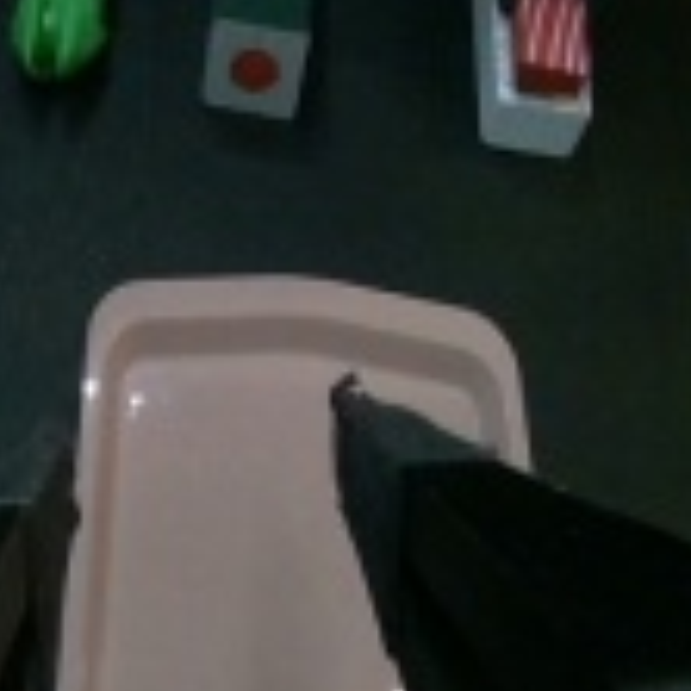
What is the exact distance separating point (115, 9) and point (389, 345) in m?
0.16

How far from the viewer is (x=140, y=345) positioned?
1.120 feet

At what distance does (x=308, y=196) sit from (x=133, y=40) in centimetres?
8.9

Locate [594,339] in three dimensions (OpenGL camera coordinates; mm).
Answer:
(92, 2, -389)

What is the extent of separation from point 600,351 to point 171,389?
16.3 cm

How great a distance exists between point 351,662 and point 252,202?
13.7cm

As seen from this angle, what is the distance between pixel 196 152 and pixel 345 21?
3.37 inches

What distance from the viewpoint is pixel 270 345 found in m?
0.35

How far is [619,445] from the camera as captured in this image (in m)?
0.37

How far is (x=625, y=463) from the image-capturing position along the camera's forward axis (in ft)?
1.22

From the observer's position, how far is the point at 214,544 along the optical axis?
0.33 meters

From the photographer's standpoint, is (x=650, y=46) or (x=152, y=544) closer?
(x=152, y=544)

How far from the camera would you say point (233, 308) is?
0.35m

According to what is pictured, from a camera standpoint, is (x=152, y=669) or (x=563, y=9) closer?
(x=152, y=669)

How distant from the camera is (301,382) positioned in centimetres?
35.4

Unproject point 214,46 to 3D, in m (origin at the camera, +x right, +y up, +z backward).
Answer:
(-0.051, 0.087, -0.374)

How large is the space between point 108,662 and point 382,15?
0.24 m

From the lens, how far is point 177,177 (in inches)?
14.80

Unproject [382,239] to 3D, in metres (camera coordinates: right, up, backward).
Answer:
(0.013, 0.031, -0.386)

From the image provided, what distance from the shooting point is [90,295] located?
35.0cm
